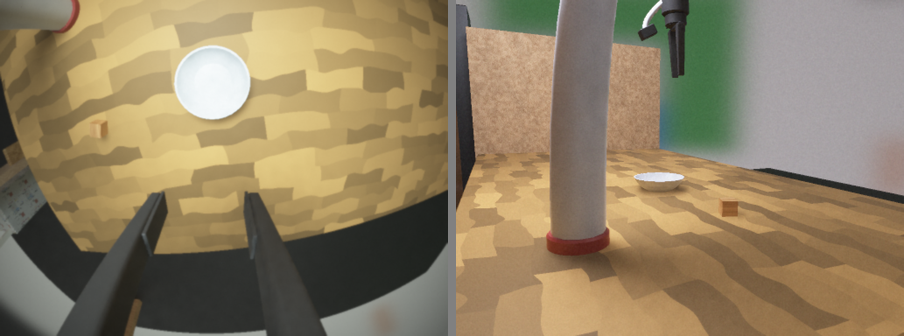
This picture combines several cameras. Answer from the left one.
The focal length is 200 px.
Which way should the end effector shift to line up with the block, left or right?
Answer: It's left for the block.
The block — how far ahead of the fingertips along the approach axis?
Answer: I'd say 26.3 cm.
